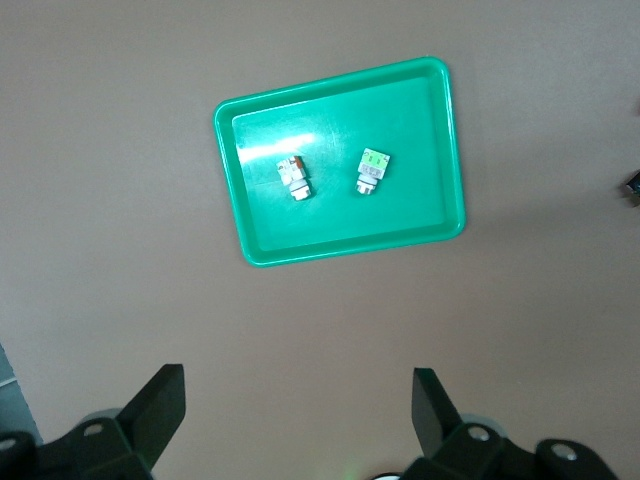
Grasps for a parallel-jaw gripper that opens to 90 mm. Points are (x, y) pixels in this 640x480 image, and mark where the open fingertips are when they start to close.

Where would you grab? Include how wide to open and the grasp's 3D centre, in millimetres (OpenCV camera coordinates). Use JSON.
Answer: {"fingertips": [[281, 185], [312, 171]], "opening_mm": 52, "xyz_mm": [-39, -99, 585]}

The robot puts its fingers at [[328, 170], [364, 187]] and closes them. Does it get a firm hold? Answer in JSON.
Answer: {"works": false, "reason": "finger_hits_object"}

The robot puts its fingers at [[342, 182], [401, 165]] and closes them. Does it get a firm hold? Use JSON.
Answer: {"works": true}

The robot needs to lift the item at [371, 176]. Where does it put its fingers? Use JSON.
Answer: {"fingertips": [[351, 166], [388, 178]]}

